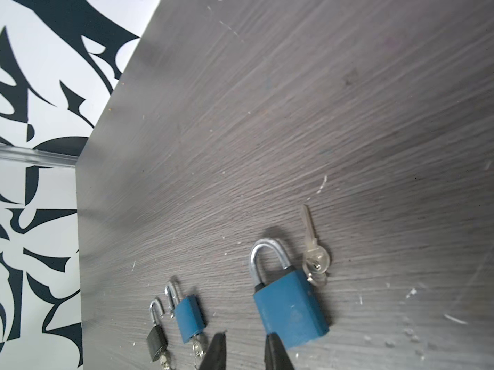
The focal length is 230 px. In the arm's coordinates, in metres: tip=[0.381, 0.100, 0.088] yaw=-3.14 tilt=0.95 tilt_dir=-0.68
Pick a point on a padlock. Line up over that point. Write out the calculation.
Padlock: pixel (290, 310)
Going straight down, the gripper lands at: (332, 303)
Error right in the image ≈ -0.021 m
Error up in the image ≈ -0.005 m
Image right, in the arm's axes = (cos(yaw), sin(yaw)) = (cos(-3.14), sin(-3.14)) = (-1.000, -0.002)
Image up, in the arm's axes = (-sin(yaw), cos(yaw)) = (0.002, -1.000)
Move = error right × image right + error up × image up = -0.021 × (-1.000, -0.002) + (-0.005) × (0.002, -1.000) = (0.021, 0.005) m
Target = tip + move = (0.381, 0.100) + (0.021, 0.005) = (0.402, 0.105) m
Distance to move = √(0.021² + 0.005²) = 0.022 m
Lined up before the move (within 0.02 m)? 0.022 ≥ 0.02, so no
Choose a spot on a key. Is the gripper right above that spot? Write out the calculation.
Key: pixel (311, 238)
Going straight down, the gripper lands at: (332, 303)
Error right in the image ≈ -0.012 m
Error up in the image ≈ 0.037 m
Image right, in the arm's axes = (cos(yaw), sin(yaw)) = (cos(-3.14), sin(-3.14)) = (-1.000, -0.002)
Image up, in the arm's axes = (-sin(yaw), cos(yaw)) = (0.002, -1.000)
Move = error right × image right + error up × image up = -0.012 × (-1.000, -0.002) + 0.037 × (0.002, -1.000) = (0.012, -0.037) m
Target = tip + move = (0.381, 0.100) + (0.012, -0.037) = (0.393, 0.063) m
Distance to move = √(0.012² + (-0.037)²) = 0.039 m
Lined up (within 0.02 m)? 0.039 ≥ 0.02, so no
